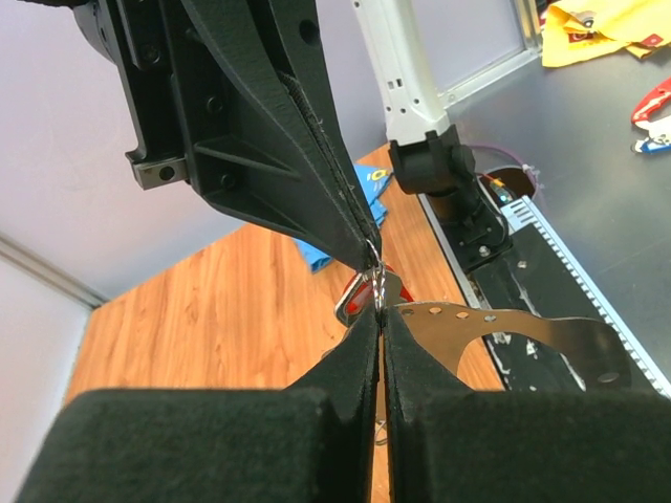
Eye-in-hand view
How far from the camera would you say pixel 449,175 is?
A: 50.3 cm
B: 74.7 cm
A
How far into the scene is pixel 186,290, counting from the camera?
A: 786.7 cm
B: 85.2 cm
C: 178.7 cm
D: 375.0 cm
B
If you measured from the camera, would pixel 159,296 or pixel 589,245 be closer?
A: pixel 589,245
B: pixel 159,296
A
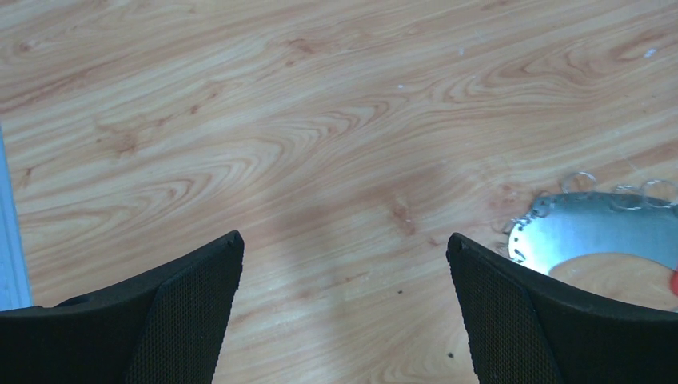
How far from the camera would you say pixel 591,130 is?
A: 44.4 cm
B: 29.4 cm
B
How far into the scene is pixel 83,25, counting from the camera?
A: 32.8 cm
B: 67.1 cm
A
